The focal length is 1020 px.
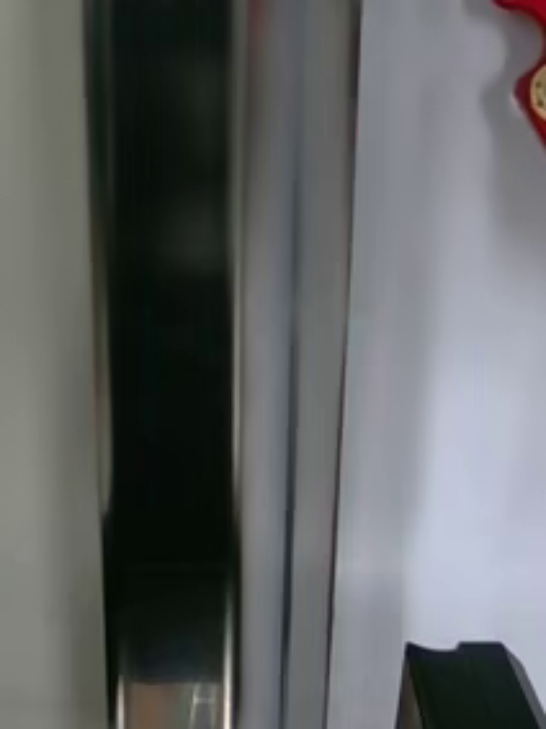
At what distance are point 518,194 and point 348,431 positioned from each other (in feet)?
0.105

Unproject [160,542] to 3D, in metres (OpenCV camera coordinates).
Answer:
(-0.009, 0.014, 0.087)

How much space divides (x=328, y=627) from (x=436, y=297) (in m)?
0.043

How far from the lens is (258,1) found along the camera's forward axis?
6.8cm

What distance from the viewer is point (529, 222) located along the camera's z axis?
106 mm

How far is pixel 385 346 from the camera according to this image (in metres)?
0.112

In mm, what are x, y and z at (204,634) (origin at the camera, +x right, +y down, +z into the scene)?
(-6, 22, 91)

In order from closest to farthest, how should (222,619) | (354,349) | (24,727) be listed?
(222,619) → (354,349) → (24,727)

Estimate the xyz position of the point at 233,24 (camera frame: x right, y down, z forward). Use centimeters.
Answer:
(-0.3, -2.3, 6.8)

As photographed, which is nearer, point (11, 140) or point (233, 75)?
point (233, 75)

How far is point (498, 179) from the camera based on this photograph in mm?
104

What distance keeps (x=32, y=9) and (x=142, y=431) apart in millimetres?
44

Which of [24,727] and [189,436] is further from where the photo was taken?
[24,727]

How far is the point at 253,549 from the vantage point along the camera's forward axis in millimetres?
90

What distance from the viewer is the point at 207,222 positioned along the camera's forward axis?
74 mm

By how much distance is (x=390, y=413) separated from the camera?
0.116 m

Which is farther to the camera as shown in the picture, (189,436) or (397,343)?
(397,343)

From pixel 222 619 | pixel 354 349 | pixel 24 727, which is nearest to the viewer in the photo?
pixel 222 619

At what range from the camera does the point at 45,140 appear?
0.332 ft

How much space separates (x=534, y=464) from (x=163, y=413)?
0.055 meters

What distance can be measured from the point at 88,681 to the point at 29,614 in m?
0.012

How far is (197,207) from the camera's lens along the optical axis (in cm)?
7.4
